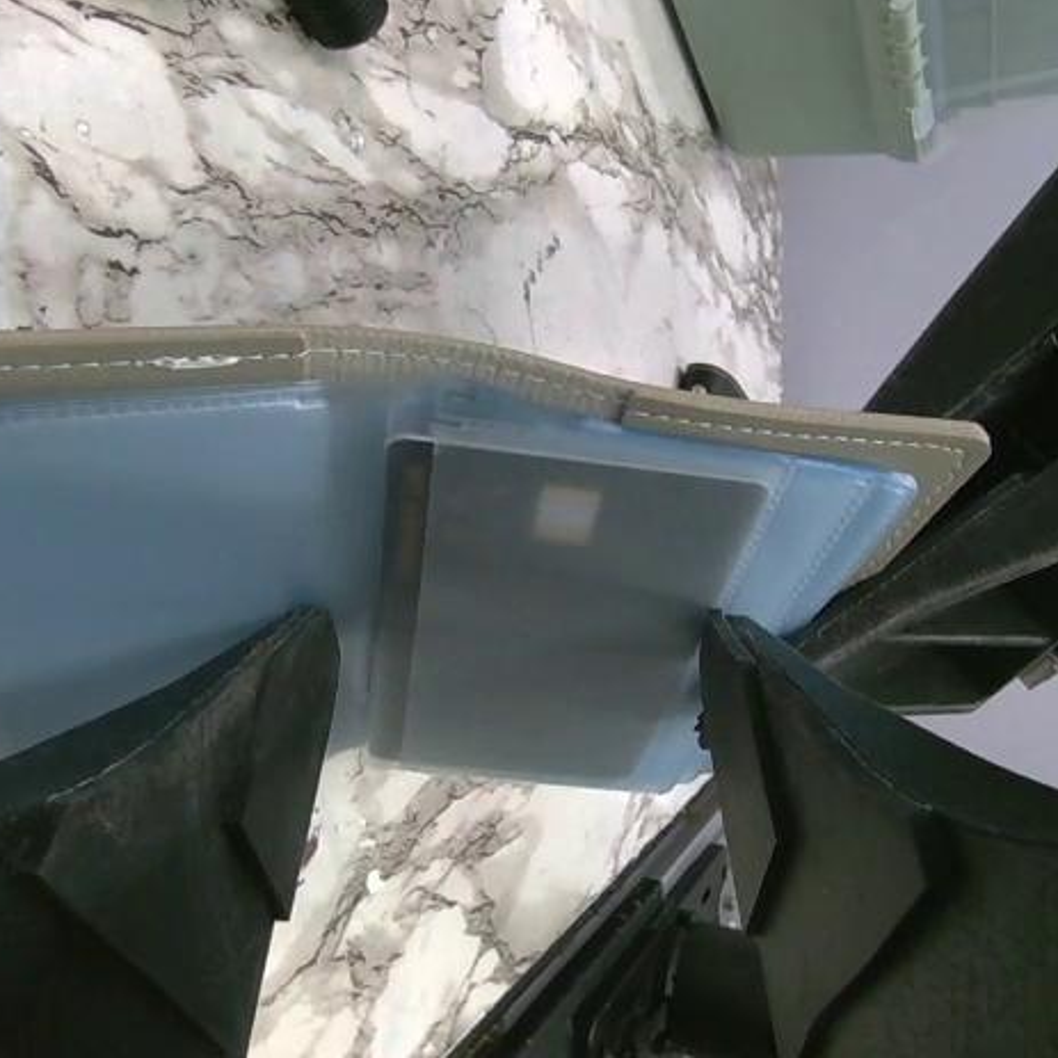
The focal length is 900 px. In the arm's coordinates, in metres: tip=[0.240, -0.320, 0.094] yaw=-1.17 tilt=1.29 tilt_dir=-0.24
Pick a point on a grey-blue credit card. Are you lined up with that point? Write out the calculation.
Grey-blue credit card: at (572, 579)
Spot straight below the gripper: (515, 634)
Offset right in the picture ≈ -0.006 m, after correcting for the viewing angle (in raw pixels, the point is right of the landing spot)
Offset up in the picture ≈ 0.010 m
Picture right, in the arm's axes = (cos(yaw), sin(yaw)) = (cos(-1.17), sin(-1.17)) = (0.390, -0.921)
Picture up, in the arm's axes = (-sin(yaw), cos(yaw)) = (0.921, 0.390)
Move = offset right · picture right + offset up · picture up = -0.006 · (0.390, -0.921) + 0.010 · (0.921, 0.390) = (0.007, 0.009) m
New position = tip + move = (0.240, -0.320) + (0.007, 0.009) = (0.247, -0.311) m
Distance to move = √(0.007² + 0.009²) = 0.011 m
Lined up (within 0.02 m)? 0.011 < 0.02, so yes
